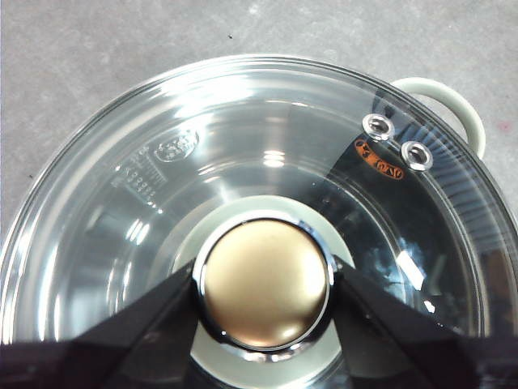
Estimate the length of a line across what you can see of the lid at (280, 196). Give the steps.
Actual size: about 20.5 cm
Edges: (27, 200), (498, 193)
Size in pixels = sqrt((498 - 27)^2 + (200 - 193)^2) = 471 px
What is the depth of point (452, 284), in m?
0.171
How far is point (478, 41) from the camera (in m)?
0.375
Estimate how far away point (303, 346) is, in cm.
10.4
